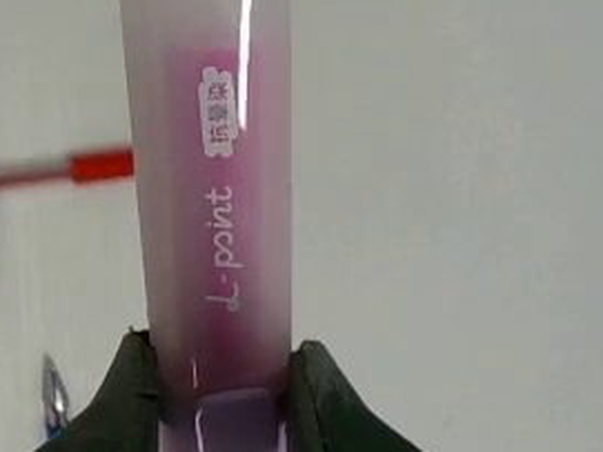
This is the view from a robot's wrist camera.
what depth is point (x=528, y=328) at 0.457 metres
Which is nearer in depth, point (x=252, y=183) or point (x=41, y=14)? point (x=252, y=183)
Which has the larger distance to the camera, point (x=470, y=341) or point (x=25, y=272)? point (x=470, y=341)
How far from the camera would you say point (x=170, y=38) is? 0.117 metres
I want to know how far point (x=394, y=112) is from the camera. 0.390 metres
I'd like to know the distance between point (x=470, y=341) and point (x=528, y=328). 0.040 metres
